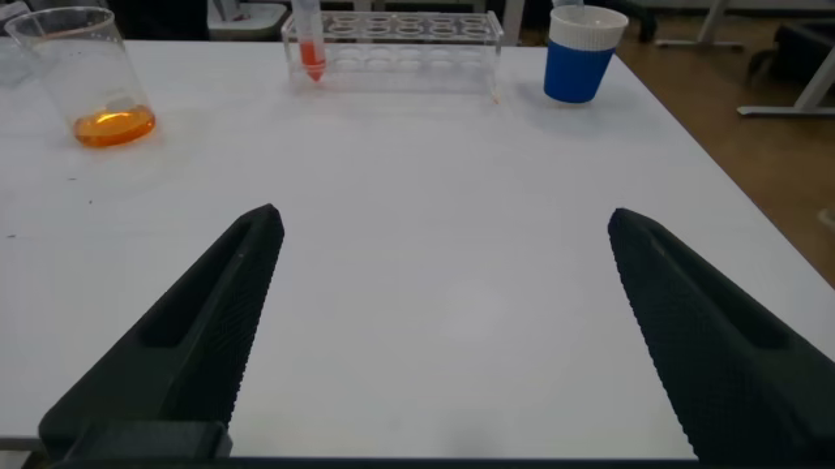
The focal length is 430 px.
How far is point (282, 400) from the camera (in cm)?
23.3
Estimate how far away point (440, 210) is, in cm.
35.0
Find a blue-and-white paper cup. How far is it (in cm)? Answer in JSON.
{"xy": [583, 38], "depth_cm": 42.2}
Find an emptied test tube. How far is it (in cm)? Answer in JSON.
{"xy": [305, 25], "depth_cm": 45.3}
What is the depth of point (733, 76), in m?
2.366
